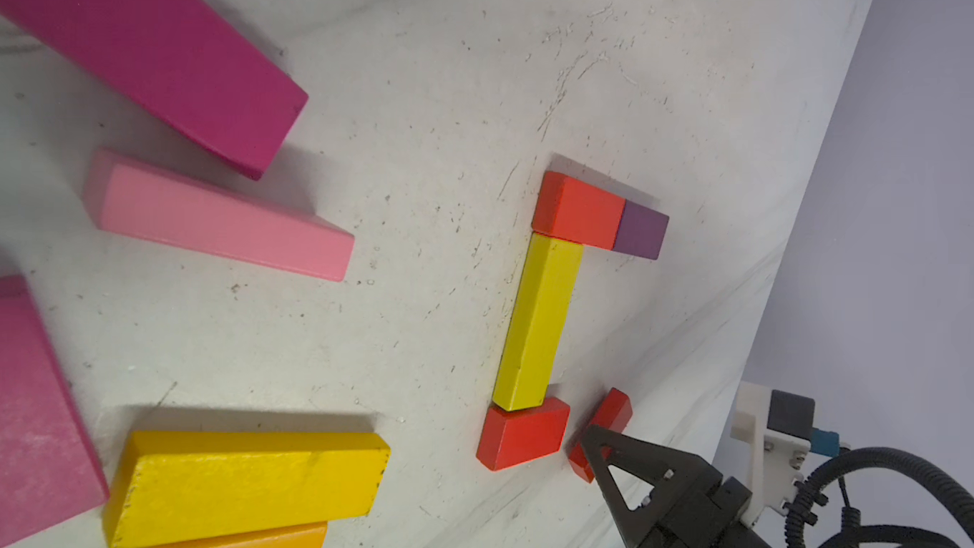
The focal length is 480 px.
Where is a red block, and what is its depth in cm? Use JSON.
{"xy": [522, 436], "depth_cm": 27.4}
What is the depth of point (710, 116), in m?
0.352
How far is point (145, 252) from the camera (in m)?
0.137
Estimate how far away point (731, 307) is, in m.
0.515
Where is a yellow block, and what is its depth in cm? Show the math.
Location: (197, 483)
Opposite edges: (242, 434), (250, 531)
Apparent size = √((250 - 242)² + (531 - 434)²) = 97 px
Actual size ≈ 3.3 cm
Distance = focal length × actual size / apparent size = 480 × 3.3 / 97 = 16.3 cm
